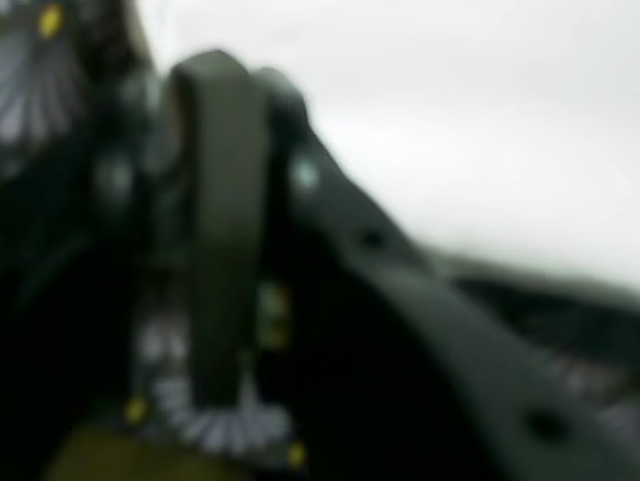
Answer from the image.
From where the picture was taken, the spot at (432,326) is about 3.0 inches away.
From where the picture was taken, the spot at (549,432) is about 2.6 inches away.
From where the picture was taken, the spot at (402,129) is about 6.6 inches away.
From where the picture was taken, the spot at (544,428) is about 2.6 inches away.
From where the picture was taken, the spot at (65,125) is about 6.0 inches away.
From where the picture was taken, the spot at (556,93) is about 6.8 inches away.
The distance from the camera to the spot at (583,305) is 7.6 inches.
